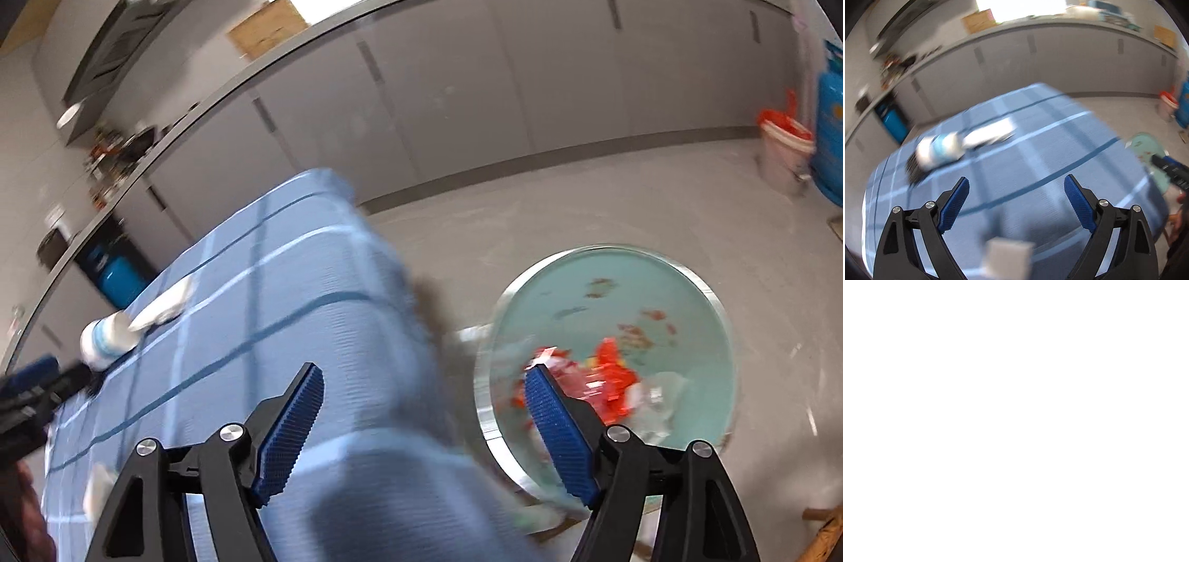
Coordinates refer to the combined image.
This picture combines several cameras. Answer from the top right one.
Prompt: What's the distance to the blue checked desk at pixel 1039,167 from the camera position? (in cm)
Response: Its depth is about 22.7cm.

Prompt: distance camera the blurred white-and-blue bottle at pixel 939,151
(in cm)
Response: About 23.9cm from the camera.

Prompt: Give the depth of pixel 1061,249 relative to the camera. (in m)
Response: It's 0.125m away.

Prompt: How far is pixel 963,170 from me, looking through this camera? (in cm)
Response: Depth: 25.5cm.

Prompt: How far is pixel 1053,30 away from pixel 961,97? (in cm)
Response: ~106.4cm

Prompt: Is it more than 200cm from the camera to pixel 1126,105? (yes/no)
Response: no

